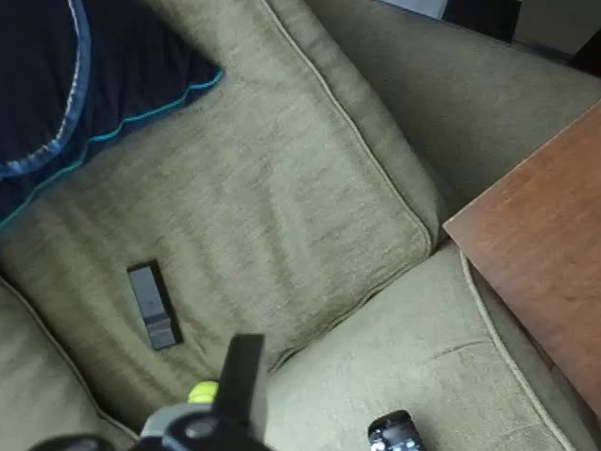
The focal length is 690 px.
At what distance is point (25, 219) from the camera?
1.083 metres

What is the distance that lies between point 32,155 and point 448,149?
776mm

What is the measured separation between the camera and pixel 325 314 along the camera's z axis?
0.997m

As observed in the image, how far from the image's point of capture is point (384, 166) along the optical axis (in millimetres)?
960

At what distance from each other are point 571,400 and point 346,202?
1.278ft

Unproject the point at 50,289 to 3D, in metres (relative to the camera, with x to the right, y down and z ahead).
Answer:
(-0.385, 0.099, 1.077)

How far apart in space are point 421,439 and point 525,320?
190 millimetres

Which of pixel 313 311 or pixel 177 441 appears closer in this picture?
pixel 177 441

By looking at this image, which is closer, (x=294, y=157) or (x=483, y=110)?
(x=294, y=157)

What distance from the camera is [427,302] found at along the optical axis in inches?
32.13

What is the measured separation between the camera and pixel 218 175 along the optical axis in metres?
0.996

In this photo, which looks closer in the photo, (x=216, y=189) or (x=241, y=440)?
(x=241, y=440)

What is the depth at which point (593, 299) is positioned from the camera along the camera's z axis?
0.749m

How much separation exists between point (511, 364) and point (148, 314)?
558 mm

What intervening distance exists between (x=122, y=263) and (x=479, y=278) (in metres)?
0.536

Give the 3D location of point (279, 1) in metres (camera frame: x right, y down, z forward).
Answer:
(-0.028, -0.313, 0.992)

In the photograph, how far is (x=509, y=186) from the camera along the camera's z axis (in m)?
0.763

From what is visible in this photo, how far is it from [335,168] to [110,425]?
493mm

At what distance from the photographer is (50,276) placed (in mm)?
1077

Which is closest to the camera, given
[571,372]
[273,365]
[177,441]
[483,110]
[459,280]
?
[177,441]

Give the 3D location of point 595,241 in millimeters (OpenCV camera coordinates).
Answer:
(321, 17, 743)

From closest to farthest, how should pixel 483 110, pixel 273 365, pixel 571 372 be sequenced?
pixel 571 372 → pixel 273 365 → pixel 483 110

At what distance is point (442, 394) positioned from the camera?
2.308 ft
